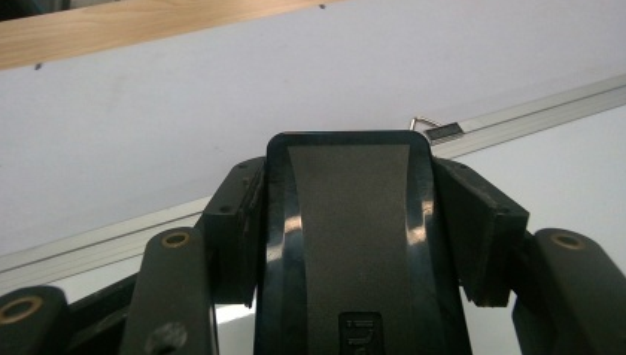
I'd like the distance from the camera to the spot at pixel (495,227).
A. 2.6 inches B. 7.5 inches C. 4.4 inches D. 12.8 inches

A.

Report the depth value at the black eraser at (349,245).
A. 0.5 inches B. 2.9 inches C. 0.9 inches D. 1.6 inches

B.

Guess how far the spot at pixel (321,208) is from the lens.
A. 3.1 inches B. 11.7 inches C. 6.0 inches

A.

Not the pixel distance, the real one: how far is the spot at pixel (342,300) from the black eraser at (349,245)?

0.5 inches

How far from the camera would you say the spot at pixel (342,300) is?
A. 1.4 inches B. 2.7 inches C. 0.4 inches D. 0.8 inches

B.

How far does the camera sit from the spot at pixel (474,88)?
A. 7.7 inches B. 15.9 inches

A.

